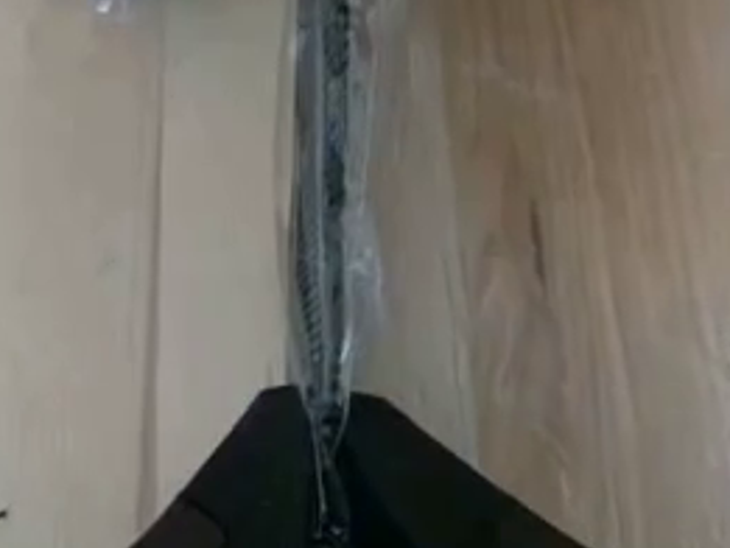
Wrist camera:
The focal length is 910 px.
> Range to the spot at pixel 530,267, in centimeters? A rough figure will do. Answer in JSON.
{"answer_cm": 12}
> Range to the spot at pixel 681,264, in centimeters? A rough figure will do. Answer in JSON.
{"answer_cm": 12}
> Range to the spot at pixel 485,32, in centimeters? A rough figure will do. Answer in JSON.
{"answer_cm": 13}
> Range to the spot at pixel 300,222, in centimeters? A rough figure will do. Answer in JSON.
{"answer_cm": 13}
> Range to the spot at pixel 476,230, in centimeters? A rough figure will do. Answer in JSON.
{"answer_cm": 12}
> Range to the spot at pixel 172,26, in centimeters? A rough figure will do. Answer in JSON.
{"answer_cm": 14}
